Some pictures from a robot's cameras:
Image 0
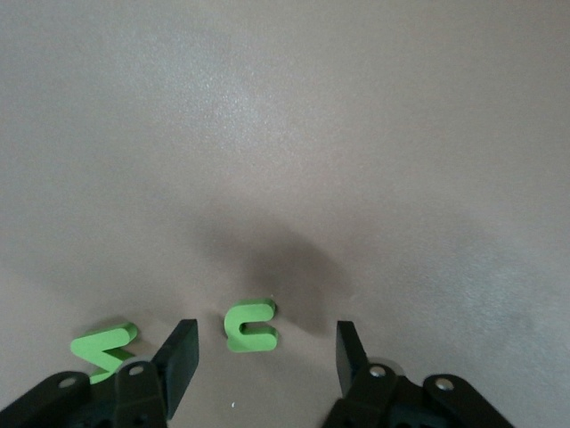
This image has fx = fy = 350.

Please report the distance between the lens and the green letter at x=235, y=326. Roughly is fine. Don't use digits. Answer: sixteen centimetres
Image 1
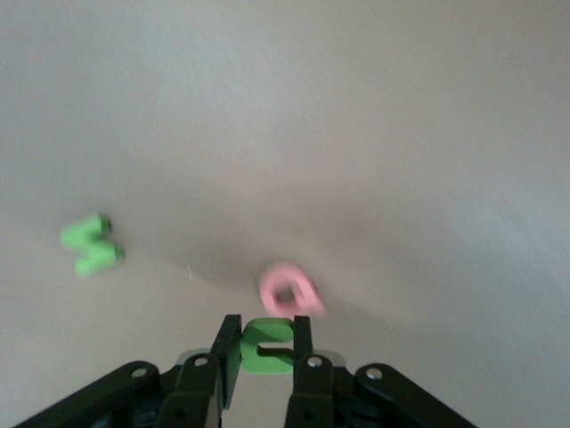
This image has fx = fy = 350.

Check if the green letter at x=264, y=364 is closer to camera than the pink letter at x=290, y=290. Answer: yes
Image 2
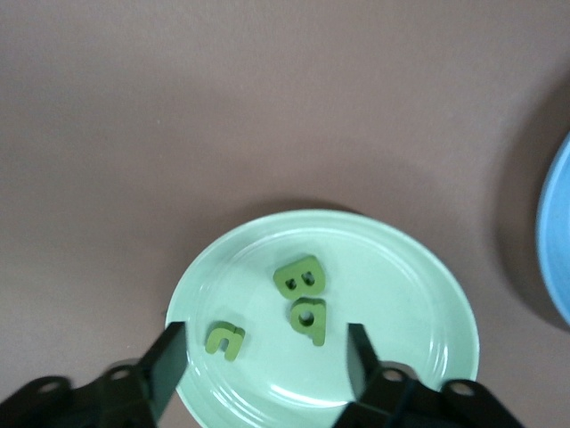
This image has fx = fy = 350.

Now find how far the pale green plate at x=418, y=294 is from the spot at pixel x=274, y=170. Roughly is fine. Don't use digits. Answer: twelve centimetres
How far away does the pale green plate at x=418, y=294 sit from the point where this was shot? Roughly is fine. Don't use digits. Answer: twenty-two centimetres
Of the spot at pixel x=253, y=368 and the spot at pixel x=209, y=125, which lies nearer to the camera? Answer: the spot at pixel x=209, y=125
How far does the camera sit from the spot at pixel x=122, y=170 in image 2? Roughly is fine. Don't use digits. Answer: twenty-three centimetres
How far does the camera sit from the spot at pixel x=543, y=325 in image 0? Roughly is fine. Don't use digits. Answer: sixteen centimetres
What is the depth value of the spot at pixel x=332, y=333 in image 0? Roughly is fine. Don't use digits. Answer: seventeen centimetres
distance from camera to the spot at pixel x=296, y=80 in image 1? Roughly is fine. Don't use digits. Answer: nineteen centimetres
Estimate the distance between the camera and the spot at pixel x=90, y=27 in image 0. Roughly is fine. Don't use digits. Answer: sixteen centimetres
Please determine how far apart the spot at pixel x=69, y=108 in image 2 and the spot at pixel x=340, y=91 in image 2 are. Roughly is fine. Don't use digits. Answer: seventeen centimetres
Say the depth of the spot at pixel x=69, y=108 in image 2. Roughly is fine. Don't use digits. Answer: twenty-two centimetres
